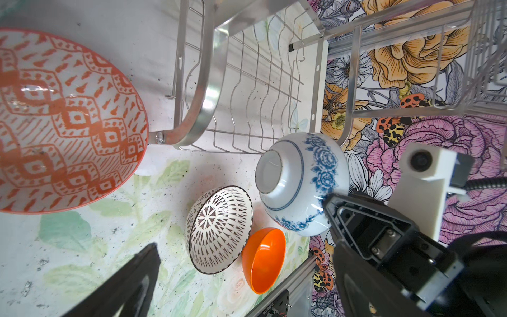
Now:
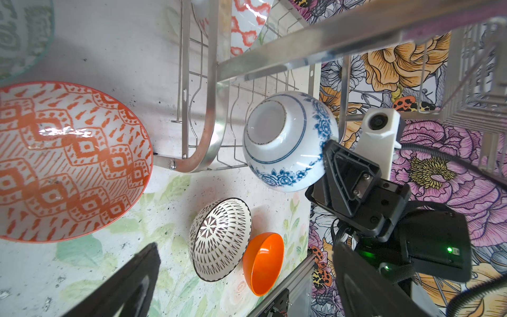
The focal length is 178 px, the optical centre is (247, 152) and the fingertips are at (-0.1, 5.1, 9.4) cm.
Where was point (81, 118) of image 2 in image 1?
[72, 84]
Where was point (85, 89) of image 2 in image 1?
[74, 46]
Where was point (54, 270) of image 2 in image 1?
[36, 251]
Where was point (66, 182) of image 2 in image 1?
[53, 154]
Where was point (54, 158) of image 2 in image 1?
[40, 127]
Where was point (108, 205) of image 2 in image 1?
[98, 181]
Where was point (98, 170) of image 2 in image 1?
[89, 144]
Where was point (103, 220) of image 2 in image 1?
[91, 196]
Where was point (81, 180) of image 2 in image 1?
[70, 153]
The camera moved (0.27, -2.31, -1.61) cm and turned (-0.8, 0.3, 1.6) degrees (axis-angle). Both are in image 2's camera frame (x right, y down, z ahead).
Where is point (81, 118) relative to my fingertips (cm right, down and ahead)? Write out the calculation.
Same point in image 1: (72, 84)
Lens distortion: small
Corrected for the turn = (72, 84) rotated by (0.8, -0.3, -1.6) degrees = (67, 86)
Disparity in y = 86 - 118 = -32 px
Pixels from centre = 86 - 152 = -66 px
Depth = (focal length · move down - pixels from centre · move ahead) / disparity = (178 · (-2.31) - (-66) · (-1.61)) / (-32) = (-411.18 - 106.26) / (-32) = -517.44 / (-32) = 16.2 cm
Right of the camera ≈ -15.0 cm
Down from the camera ≈ -2.9 cm
Offset = (right, down, depth) - fingertips = (-15.0, -2.9, 16.2) - (-0.1, 5.1, 9.4) = (-14.9, -8.0, 6.8) cm
Between the fingers? no
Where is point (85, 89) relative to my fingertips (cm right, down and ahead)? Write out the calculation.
Same point in image 1: (74, 46)
Lens distortion: small
Corrected for the turn = (74, 46) rotated by (0.8, -0.3, -1.6) degrees = (68, 47)
Disparity in y = 47 - 89 = -42 px
Pixels from centre = 47 - 152 = -105 px
Depth = (focal length · move down - pixels from centre · move ahead) / disparity = (178 · (-2.31) - (-105) · (-1.61)) / (-42) = (-411.18 - 169.05) / (-42) = -580.23 / (-42) = 13.8 cm
Right of the camera ≈ -12.5 cm
Down from the camera ≈ -4.5 cm
Offset = (right, down, depth) - fingertips = (-12.5, -4.5, 13.8) - (-0.1, 5.1, 9.4) = (-12.4, -9.6, 4.4) cm
Between the fingers? no
